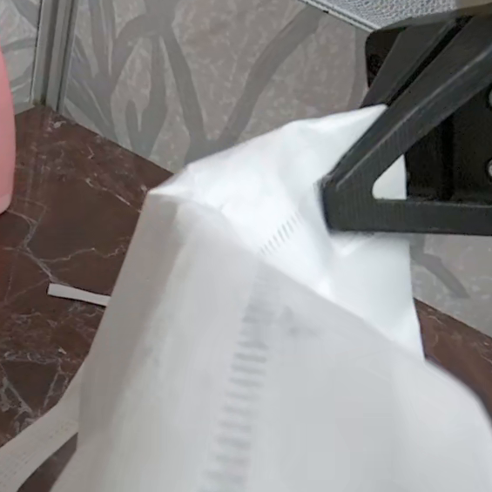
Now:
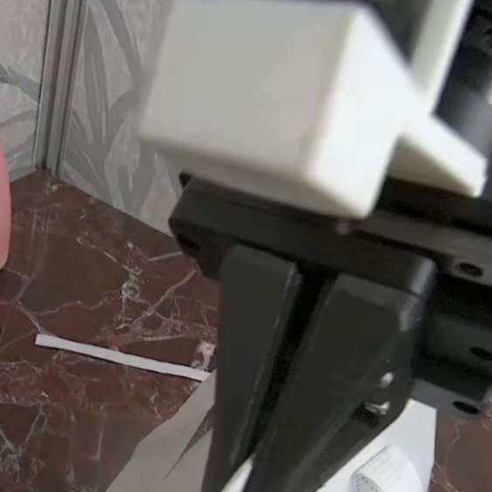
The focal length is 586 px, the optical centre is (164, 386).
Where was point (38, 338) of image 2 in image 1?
[51, 288]
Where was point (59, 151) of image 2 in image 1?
[60, 85]
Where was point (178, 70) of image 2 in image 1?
moved
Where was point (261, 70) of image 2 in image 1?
out of view
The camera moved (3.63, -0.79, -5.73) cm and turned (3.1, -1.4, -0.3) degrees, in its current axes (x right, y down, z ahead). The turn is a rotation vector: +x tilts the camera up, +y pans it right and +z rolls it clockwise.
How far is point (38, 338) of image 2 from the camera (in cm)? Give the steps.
In image 1: (51, 288)
Lens distortion: small, but non-square pixels can throw off triangulation
Estimated depth ≈ 54.8 cm
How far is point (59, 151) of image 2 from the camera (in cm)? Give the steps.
In image 1: (60, 85)
Lens distortion: small, but non-square pixels can throw off triangulation
Estimated depth ≈ 83.8 cm
